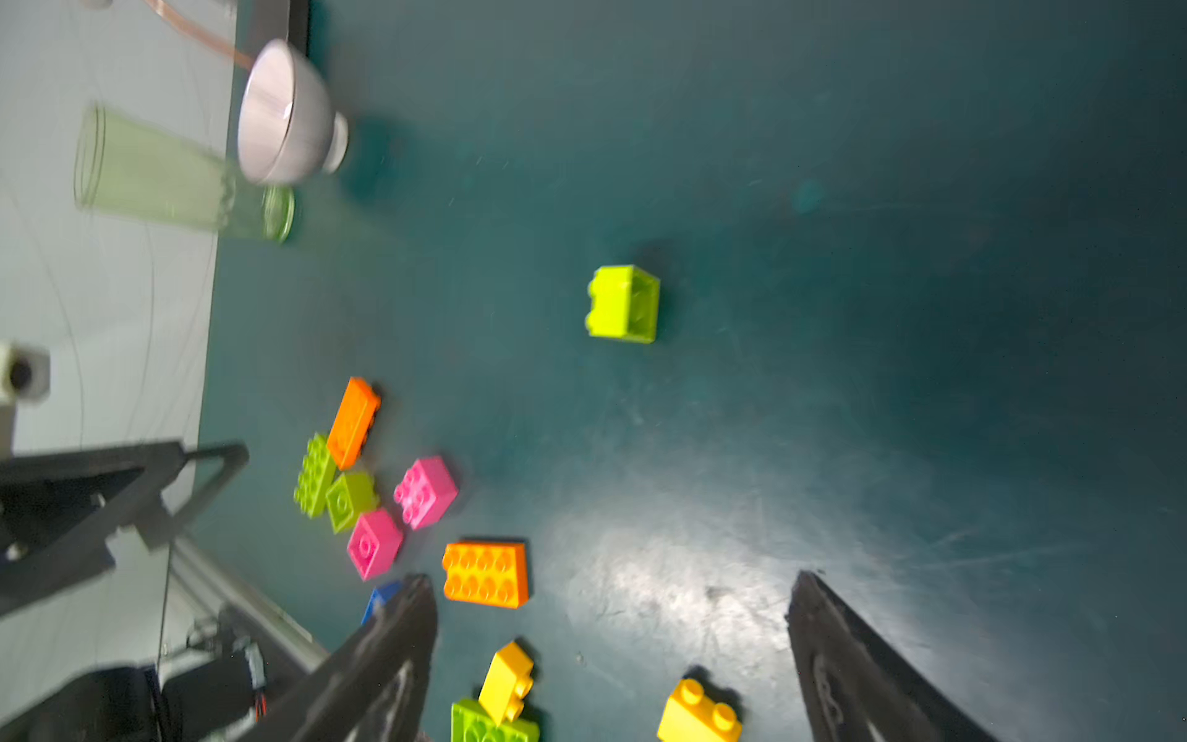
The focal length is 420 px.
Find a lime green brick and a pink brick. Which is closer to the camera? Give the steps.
Lime green brick: at (352, 498), depth ≈ 33.0 cm
Pink brick: at (426, 493), depth ≈ 28.4 cm
Comparison: 28.4 < 33.0
Closer: pink brick
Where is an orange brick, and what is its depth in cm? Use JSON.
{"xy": [484, 567], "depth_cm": 26.2}
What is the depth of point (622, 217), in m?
0.243
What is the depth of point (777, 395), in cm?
19.3
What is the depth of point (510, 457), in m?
0.274
